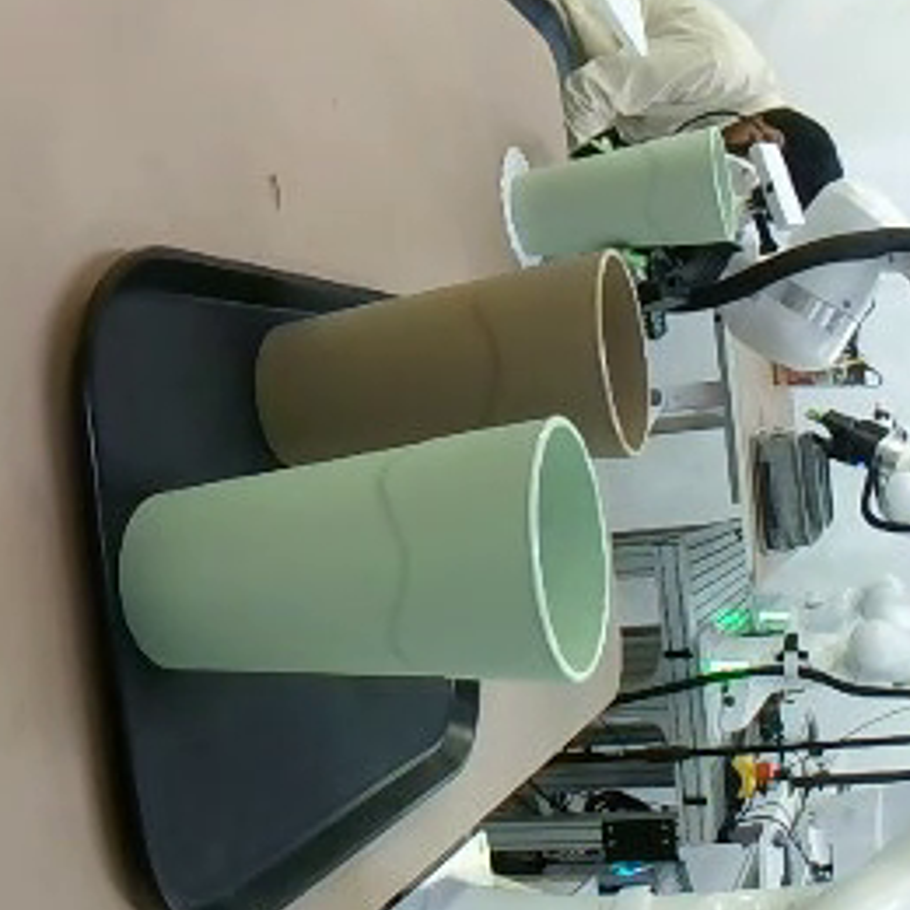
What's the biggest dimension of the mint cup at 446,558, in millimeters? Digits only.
173
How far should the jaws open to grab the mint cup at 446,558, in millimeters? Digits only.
71
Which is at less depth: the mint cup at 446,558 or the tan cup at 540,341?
mint cup
